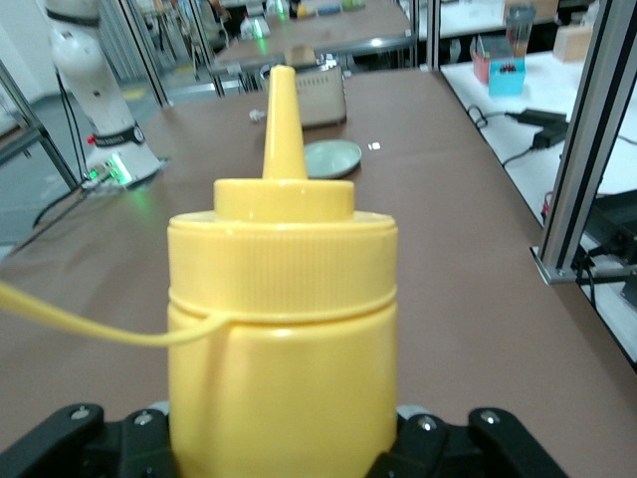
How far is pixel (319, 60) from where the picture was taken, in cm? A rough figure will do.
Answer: ~117 cm
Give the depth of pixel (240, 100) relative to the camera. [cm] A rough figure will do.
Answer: ~160 cm
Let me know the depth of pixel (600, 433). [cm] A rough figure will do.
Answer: ~43 cm
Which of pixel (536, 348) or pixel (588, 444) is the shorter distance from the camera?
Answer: Pixel (588, 444)
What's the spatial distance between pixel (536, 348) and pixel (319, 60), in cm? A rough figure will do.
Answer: ~100 cm
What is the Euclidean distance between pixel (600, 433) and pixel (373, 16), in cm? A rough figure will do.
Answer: ~289 cm
